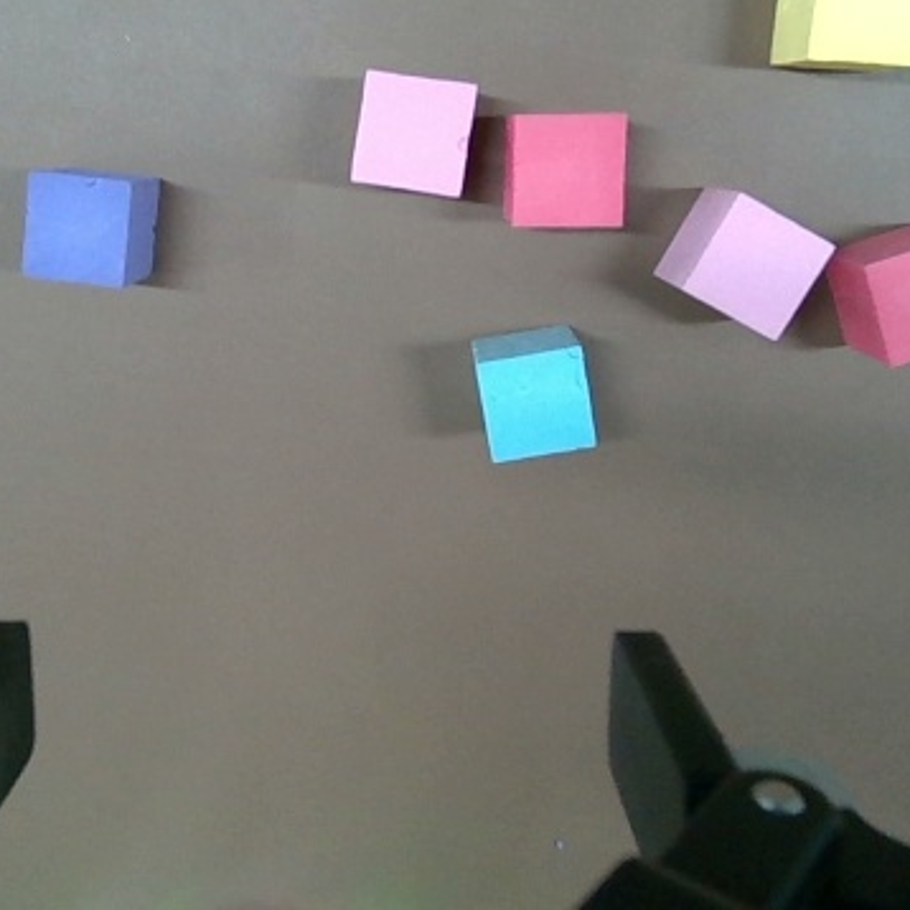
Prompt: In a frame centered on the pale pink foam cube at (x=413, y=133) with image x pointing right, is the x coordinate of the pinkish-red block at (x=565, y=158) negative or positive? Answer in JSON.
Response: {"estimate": "positive"}

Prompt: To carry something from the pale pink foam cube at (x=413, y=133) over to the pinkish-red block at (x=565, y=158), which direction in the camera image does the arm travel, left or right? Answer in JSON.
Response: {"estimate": "right"}

